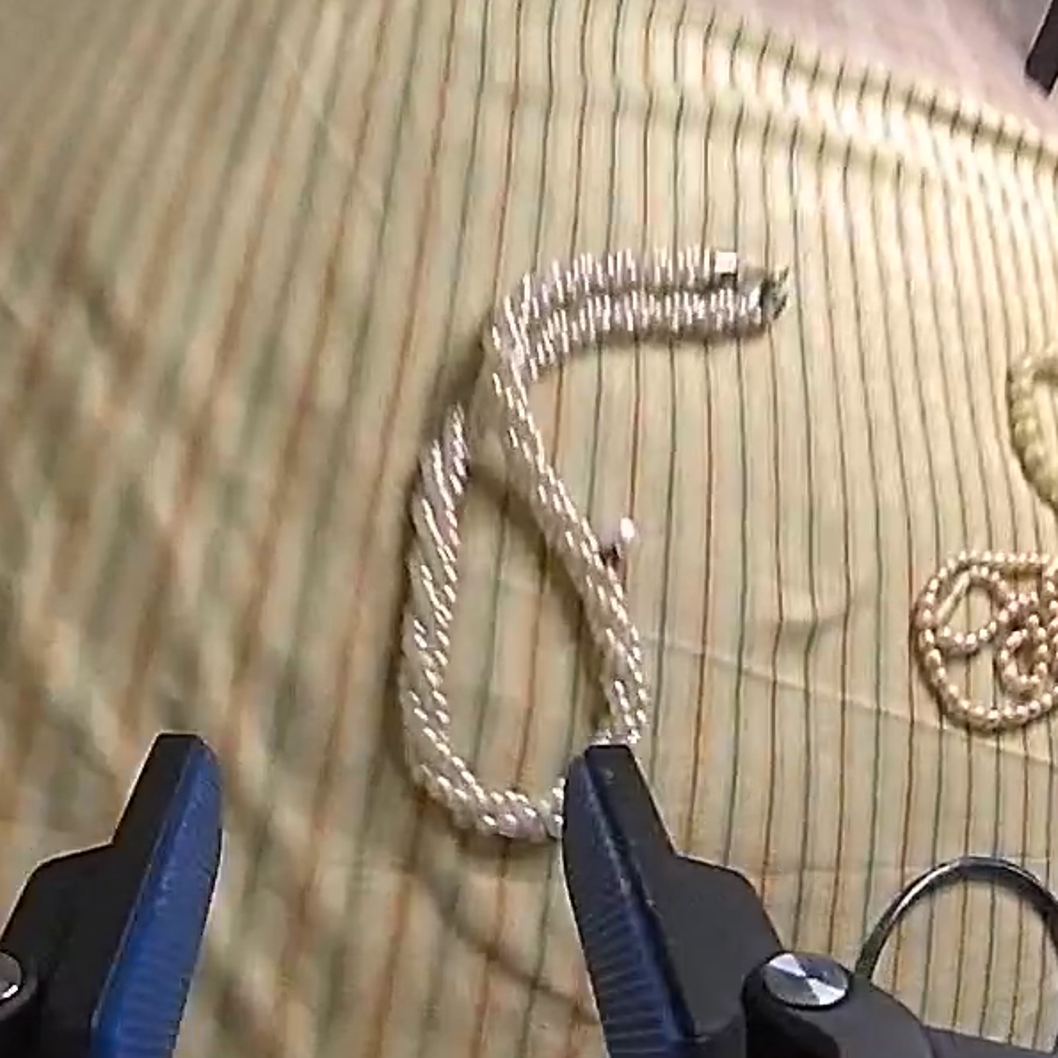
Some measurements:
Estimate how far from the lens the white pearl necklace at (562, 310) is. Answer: That's 0.248 m.
